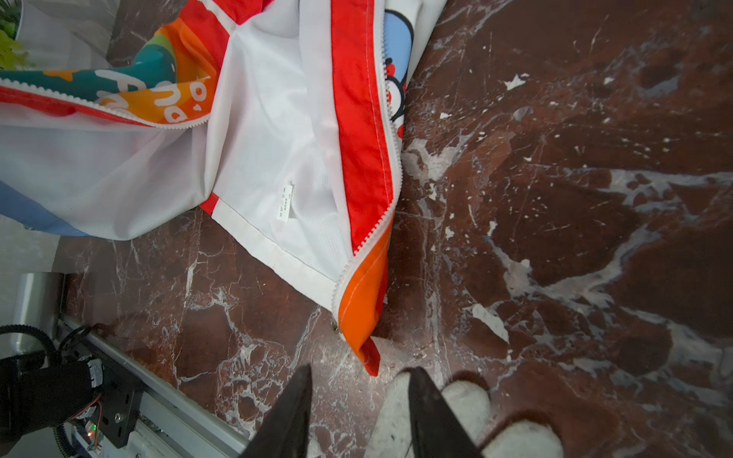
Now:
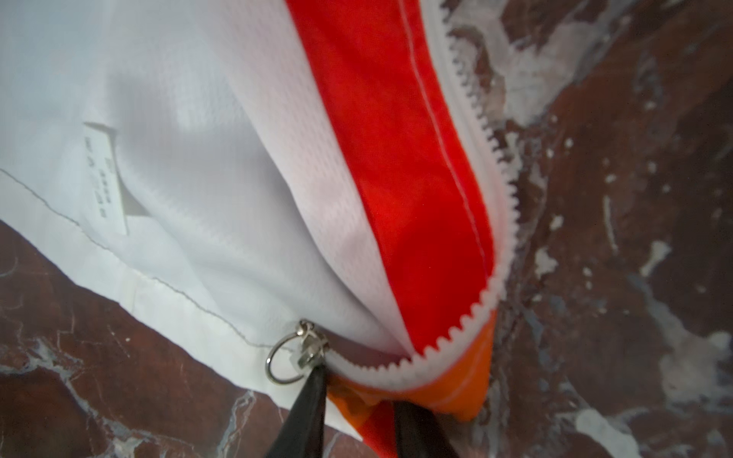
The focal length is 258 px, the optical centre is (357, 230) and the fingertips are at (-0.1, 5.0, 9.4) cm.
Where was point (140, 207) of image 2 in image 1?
[294, 214]
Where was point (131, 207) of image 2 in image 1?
[291, 214]
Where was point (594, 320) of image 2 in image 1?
[472, 257]
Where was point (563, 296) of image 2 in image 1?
[458, 247]
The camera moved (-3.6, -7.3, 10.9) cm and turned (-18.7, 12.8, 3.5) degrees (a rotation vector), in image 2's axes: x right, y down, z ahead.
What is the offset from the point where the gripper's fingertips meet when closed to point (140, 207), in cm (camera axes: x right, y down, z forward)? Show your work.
Same point in image 1: (294, 214)
Lens distortion: small
With the camera's turn undone = (294, 214) rotated by (18.7, -12.8, -3.5) degrees = (216, 125)
Parallax in y = 125 - 207 = -82 px
Pixels from centre = 125 - 230 = -105 px
Depth = (focal length × move down - pixels from centre × move ahead) / parallax = (258 × (-7.3) - (-105) × 10.9) / (-82) = (-1883.4 - (-1144.5)) / (-82) = -738.9 / (-82) = 9.0 cm
Right of the camera = (x - centre x) × depth / focal length = (140 - 357) × 9.0 / 258 = -7.6 cm
Down from the camera = (y - centre y) × depth / focal length = (207 - 230) × 9.0 / 258 = -0.8 cm
Offset = (right, down, depth) - fingertips = (-7.6, -0.8, 9.0) - (-0.1, 5.0, 9.4) = (-7.5, -5.8, -0.4) cm
If I closed now, would that point be between the fingertips? no
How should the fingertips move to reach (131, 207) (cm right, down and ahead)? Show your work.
Same point in image 1: (291, 214)
Lens distortion: small
With the camera's turn undone = (291, 214) rotated by (18.7, -12.8, -3.5) degrees = (212, 125)
Parallax in y = 125 - 207 = -82 px
Pixels from centre = 125 - 230 = -105 px
Depth = (focal length × move down - pixels from centre × move ahead) / parallax = (258 × (-7.3) - (-105) × 10.9) / (-82) = (-1883.4 - (-1144.5)) / (-82) = -738.9 / (-82) = 9.0 cm
Right of the camera = (x - centre x) × depth / focal length = (131 - 357) × 9.0 / 258 = -7.9 cm
Down from the camera = (y - centre y) × depth / focal length = (207 - 230) × 9.0 / 258 = -0.8 cm
Offset = (right, down, depth) - fingertips = (-7.9, -0.8, 9.0) - (-0.1, 5.0, 9.4) = (-7.8, -5.8, -0.4) cm
If I closed now, would that point be between the fingertips? no
